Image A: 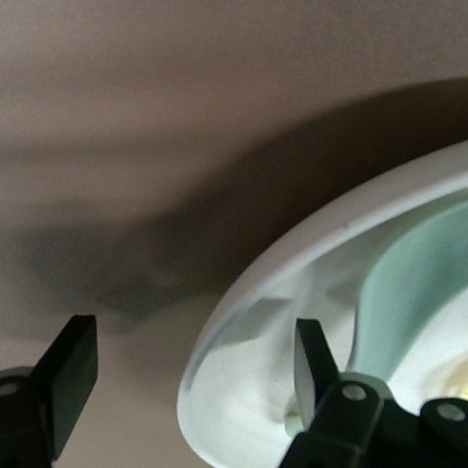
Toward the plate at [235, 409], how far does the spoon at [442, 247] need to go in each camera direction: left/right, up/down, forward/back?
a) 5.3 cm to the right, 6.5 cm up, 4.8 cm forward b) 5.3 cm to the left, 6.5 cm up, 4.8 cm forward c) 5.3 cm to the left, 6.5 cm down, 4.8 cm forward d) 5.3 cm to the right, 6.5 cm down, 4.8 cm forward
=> c)
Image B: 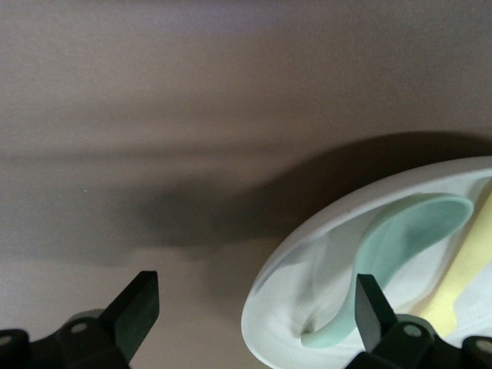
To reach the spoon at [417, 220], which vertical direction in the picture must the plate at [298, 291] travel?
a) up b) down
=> a)
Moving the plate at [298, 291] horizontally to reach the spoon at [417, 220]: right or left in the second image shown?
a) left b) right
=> b)
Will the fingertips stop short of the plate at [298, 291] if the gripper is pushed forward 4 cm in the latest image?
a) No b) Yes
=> a)
